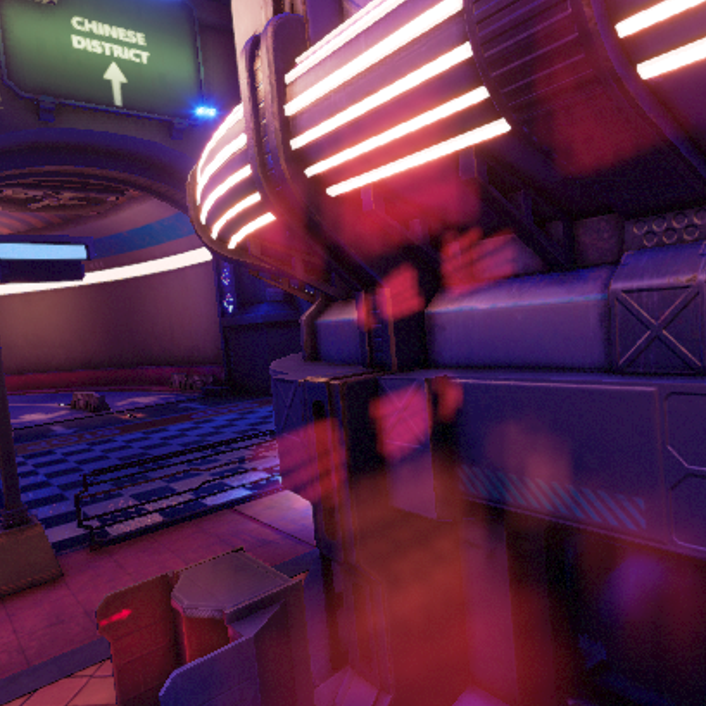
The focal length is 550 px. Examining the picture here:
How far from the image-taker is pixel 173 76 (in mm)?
25097

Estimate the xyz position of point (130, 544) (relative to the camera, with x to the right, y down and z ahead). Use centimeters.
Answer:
(-356, 311, 936)

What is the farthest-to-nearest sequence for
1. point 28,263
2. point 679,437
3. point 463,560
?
point 28,263, point 463,560, point 679,437

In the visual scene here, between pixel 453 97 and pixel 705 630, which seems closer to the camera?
pixel 453 97

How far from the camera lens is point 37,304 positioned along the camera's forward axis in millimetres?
45243

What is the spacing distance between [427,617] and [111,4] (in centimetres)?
2776

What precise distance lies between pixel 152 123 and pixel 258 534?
21937 mm

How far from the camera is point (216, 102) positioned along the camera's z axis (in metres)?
26.9

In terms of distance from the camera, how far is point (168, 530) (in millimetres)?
9789

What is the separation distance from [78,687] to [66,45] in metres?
24.4

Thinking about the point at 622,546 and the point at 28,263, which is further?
the point at 28,263

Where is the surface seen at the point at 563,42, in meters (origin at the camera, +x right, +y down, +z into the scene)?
(0.62, -0.91, 1.56)

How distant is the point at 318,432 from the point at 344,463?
0.91ft

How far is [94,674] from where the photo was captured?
585 centimetres

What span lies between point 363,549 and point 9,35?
84.6 feet

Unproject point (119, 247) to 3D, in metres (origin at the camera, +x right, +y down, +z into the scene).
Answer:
(-15.71, -7.21, 39.30)

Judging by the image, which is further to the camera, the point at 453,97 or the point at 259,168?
the point at 259,168

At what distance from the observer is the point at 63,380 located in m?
44.2

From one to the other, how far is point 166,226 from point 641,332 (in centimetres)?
3584

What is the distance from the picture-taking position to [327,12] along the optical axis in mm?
2929

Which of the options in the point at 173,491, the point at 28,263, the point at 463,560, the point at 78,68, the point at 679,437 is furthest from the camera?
the point at 78,68

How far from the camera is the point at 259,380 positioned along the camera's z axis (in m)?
28.9

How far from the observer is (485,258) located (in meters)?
3.14
